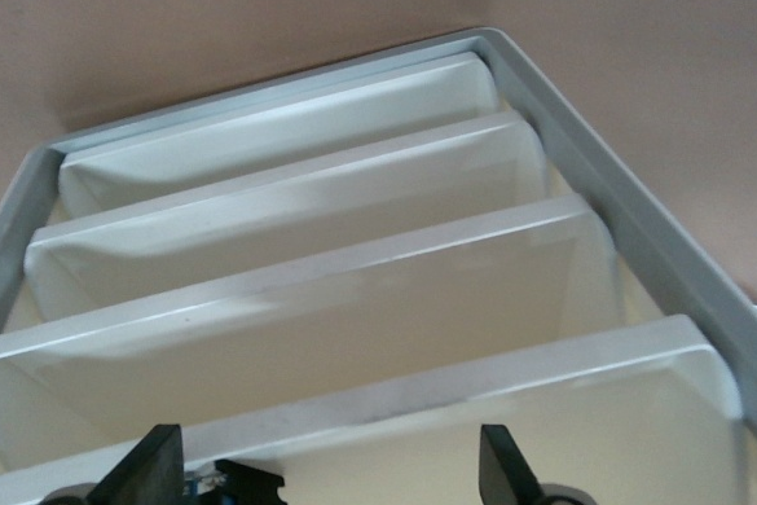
Which way is the drawer at 373,439 from the fingertips, left or right, and how far? I need it in millimeters.
right: 13 mm
What is the distance between the camera and the drawer at 373,439? I need it in millimeters.
155 mm
